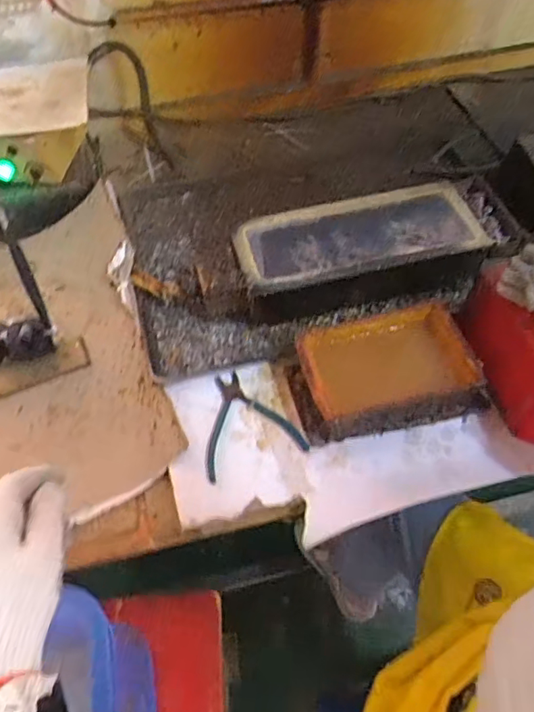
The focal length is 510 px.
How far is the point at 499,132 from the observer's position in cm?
108.6

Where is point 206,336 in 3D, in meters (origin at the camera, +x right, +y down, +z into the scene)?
(-0.087, -0.028, 0.736)

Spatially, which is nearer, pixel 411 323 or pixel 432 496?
pixel 432 496

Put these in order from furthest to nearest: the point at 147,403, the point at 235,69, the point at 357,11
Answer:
1. the point at 235,69
2. the point at 357,11
3. the point at 147,403

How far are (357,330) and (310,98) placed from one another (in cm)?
64.9

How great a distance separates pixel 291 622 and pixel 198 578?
225 mm

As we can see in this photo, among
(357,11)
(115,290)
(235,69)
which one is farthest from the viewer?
(235,69)

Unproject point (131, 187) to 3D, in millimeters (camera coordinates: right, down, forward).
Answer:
(-246, -305, 928)

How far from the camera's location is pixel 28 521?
0.36 metres

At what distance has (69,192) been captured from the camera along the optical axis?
2.788 feet

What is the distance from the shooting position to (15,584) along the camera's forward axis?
1.060 feet

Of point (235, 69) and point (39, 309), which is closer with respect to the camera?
point (39, 309)

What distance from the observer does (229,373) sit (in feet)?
2.29

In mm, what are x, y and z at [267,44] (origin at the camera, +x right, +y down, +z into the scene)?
(1, -663, 1096)

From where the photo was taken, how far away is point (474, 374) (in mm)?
616

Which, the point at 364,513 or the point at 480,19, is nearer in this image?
the point at 364,513

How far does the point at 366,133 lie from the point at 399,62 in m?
0.26

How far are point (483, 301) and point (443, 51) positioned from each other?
0.80 meters

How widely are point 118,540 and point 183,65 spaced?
3.295ft

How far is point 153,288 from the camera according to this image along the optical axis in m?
0.75

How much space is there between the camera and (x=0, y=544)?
0.33 metres

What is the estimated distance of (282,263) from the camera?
0.70 metres

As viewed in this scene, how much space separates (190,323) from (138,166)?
0.44 metres
